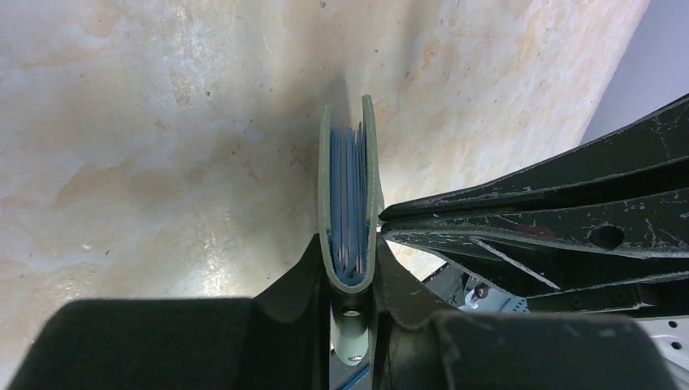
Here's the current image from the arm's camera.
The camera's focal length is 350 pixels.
What's the depth of the card holder at (370, 162) in this frame? Answer: ~113 mm
What's the depth of the spot at pixel (45, 175) in this frame? Answer: ~88 mm
What's the depth of the spot at pixel (517, 115) in this frame? Answer: ~313 mm
